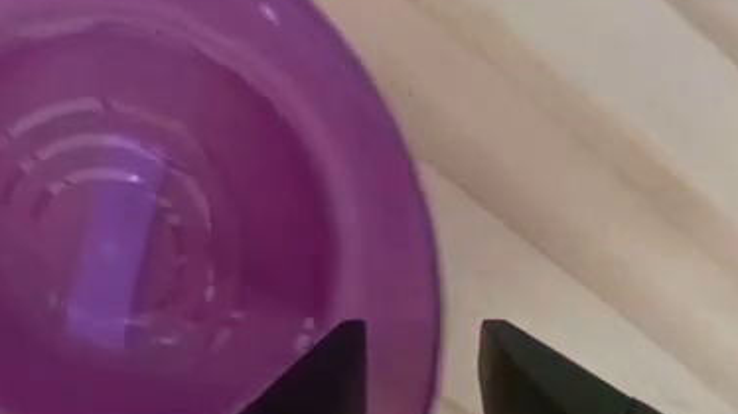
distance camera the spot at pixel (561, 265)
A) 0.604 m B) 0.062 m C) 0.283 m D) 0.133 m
D)
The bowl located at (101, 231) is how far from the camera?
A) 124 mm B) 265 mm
A)
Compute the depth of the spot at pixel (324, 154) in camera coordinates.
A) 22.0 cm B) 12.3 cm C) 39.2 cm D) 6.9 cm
B)
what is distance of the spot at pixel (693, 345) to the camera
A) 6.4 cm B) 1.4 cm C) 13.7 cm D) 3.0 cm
C)
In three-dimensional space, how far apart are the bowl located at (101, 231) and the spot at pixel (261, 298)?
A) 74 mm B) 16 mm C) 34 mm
C)
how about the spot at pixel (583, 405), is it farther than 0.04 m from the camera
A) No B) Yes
B)
